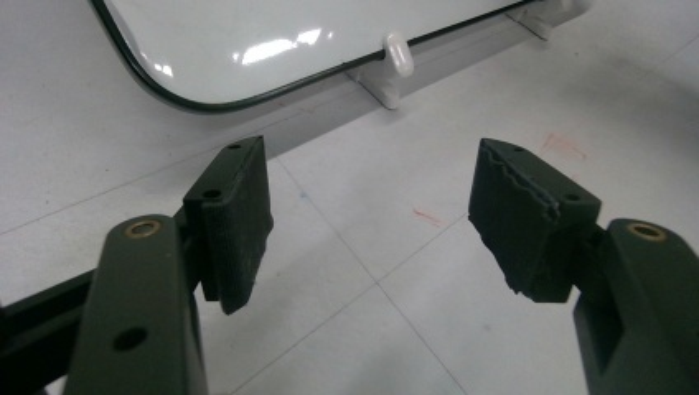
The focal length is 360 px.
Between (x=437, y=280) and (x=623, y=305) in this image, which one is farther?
(x=437, y=280)

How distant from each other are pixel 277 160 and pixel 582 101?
0.22 meters

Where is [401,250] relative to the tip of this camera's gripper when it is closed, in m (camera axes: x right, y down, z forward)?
(0.018, 0.027, 0.046)

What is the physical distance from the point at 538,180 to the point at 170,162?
143 mm

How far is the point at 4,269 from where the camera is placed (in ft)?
0.39

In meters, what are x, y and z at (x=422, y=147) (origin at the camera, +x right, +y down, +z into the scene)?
(0.039, -0.027, 0.191)

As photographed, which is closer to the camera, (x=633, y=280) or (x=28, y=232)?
(x=633, y=280)

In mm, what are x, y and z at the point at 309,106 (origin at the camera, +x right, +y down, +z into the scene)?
(-22, -49, 192)

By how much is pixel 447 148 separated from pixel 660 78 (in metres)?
0.23

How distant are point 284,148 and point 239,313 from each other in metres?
0.08

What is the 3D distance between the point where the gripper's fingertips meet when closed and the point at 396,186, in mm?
67

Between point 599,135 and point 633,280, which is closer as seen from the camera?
point 633,280

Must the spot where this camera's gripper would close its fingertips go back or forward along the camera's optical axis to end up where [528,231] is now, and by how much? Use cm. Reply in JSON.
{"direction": "back", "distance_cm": 2.3}

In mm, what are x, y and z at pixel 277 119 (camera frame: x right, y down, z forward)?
(-37, -40, 182)

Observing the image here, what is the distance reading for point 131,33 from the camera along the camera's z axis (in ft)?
0.39

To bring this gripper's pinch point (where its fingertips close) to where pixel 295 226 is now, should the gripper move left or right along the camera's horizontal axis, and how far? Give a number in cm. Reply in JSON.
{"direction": "left", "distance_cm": 2.7}

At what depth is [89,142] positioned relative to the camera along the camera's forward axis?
0.505ft

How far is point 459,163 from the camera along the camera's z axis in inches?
7.46

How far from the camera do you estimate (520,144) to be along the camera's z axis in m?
0.21

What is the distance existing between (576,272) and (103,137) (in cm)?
18.2

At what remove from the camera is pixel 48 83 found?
16.7 cm

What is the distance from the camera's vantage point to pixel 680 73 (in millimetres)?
299

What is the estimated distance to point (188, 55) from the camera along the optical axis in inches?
5.10

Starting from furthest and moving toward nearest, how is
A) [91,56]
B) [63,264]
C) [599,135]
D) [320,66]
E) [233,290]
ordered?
[599,135], [91,56], [320,66], [63,264], [233,290]

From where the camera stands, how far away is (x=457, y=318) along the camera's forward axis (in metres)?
0.14

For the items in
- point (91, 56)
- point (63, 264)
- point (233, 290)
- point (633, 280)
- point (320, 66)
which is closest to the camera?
point (633, 280)

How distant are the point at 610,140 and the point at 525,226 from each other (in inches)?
7.66
